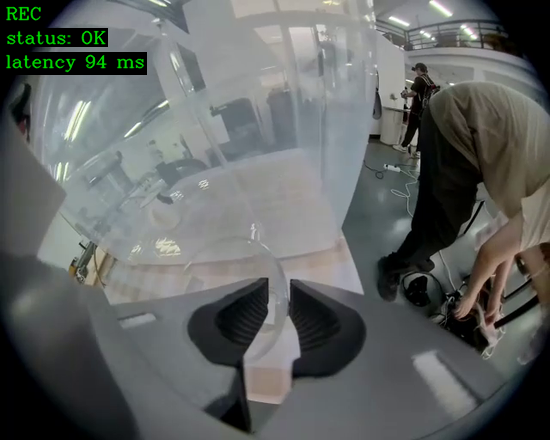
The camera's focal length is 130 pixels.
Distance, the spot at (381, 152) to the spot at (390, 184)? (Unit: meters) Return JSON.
{"answer_m": 1.01}
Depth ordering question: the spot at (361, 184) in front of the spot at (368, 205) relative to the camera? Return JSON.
{"answer": false}
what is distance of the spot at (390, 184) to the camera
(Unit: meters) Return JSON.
{"answer_m": 1.24}
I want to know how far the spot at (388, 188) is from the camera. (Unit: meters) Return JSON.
{"answer_m": 1.20}
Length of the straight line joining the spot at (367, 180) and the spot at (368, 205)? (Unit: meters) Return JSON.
{"answer_m": 0.44}
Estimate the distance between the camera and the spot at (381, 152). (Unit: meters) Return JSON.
{"answer_m": 1.77}
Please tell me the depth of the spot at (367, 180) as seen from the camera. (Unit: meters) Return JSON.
{"answer_m": 1.35}
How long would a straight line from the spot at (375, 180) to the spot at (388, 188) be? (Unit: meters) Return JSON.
{"answer_m": 0.19}
